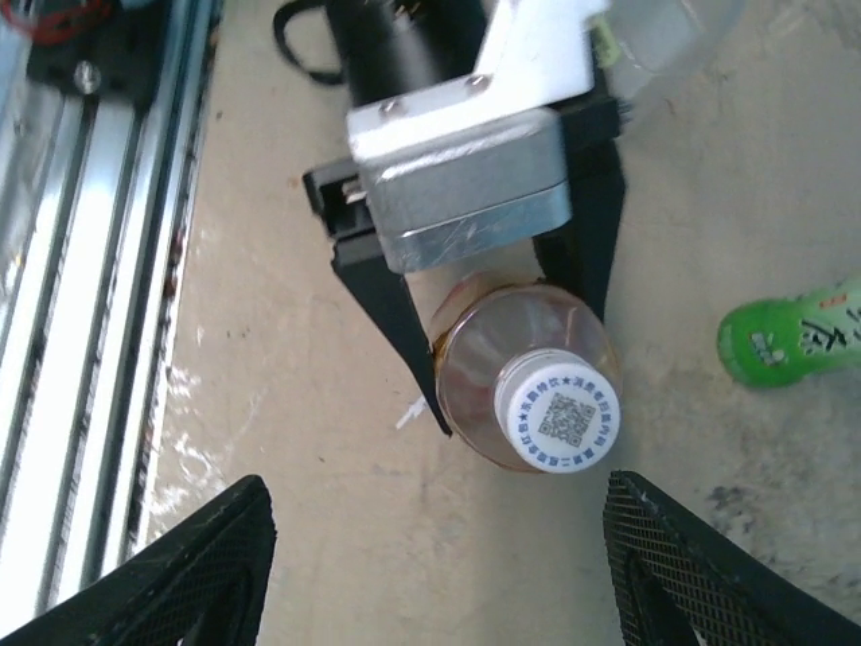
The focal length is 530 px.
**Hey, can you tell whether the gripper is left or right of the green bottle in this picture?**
Left.

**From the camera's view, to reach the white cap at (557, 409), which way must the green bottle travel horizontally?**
Left.

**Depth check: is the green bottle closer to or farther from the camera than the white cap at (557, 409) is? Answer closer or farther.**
Farther.

